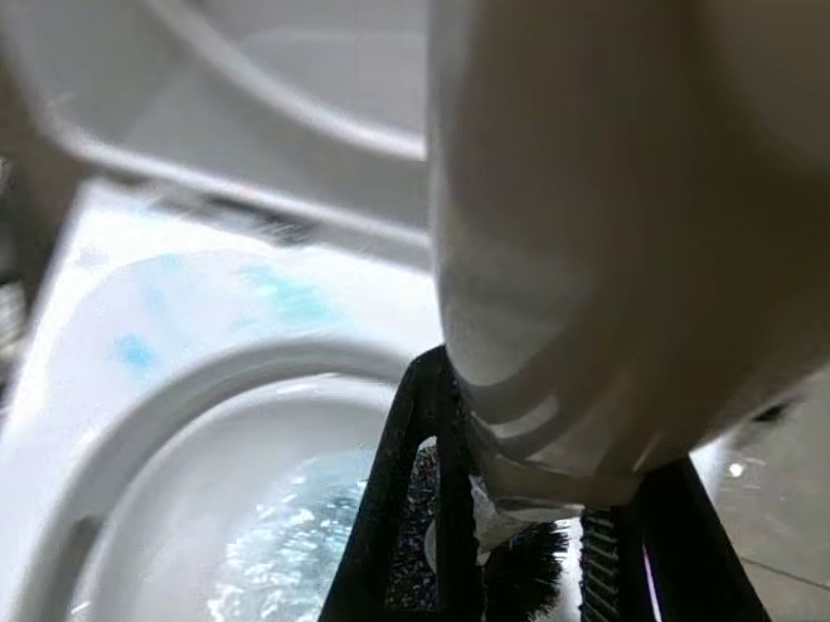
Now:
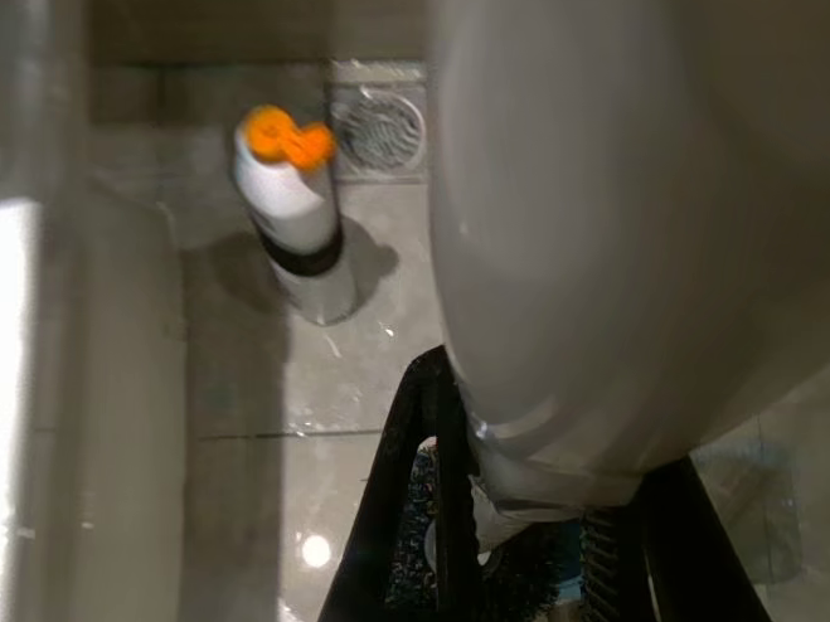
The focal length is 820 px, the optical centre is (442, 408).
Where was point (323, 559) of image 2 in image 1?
out of view
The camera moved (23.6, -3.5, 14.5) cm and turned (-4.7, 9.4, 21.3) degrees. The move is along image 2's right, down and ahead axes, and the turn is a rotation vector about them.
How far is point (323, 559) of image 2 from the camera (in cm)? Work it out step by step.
Match in image 1: out of view, so can't triangulate
Estimated depth ~ 71.6 cm
